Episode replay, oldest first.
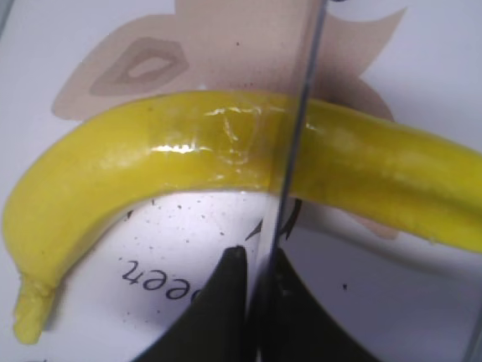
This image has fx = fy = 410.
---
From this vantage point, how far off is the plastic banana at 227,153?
Maybe 12.0 centimeters.
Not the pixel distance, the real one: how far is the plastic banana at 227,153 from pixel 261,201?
Close to 3.8 centimeters.
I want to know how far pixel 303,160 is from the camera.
11.9 centimeters from the camera.
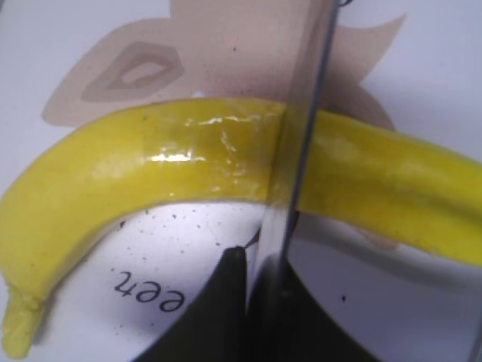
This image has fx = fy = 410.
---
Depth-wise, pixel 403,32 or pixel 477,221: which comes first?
Pixel 477,221, I think.
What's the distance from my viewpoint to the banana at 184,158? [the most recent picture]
Looks like 11.6 centimeters.
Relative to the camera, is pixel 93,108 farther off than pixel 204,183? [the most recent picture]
Yes
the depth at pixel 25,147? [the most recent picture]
It's 15.2 centimeters away.
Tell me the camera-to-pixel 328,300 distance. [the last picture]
It's 15.0 centimeters away.
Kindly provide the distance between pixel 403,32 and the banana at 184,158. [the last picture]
~9.3 centimeters
